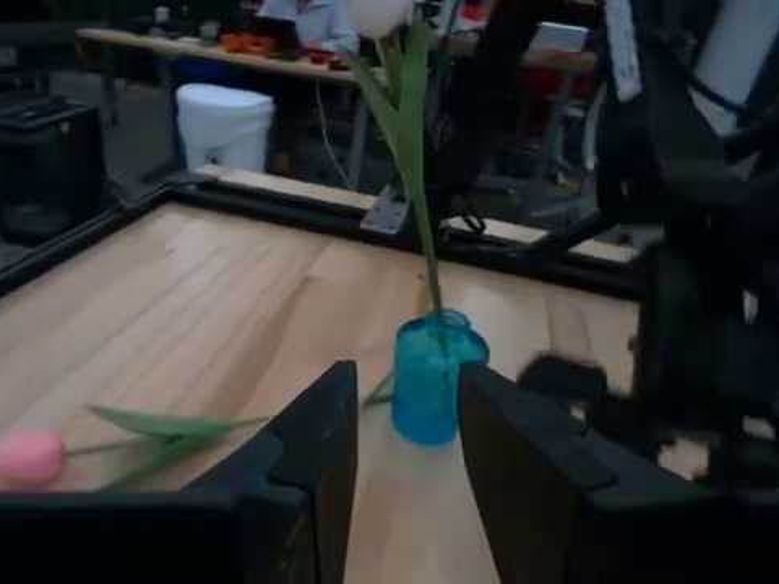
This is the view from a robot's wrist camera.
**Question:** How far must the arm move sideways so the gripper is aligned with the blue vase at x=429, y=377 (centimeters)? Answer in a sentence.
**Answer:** To be in line with the blue vase at x=429, y=377, the fingertips should slide 3.5 centimeters right.

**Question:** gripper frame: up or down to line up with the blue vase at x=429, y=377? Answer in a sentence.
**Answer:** In the gripper frame, the vertical direction toward the blue vase at x=429, y=377 is down.

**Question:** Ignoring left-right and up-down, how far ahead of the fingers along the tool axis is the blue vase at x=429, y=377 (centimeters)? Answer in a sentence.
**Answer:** To be level with the blue vase at x=429, y=377, the gripper must still advance 23.1 centimeters.

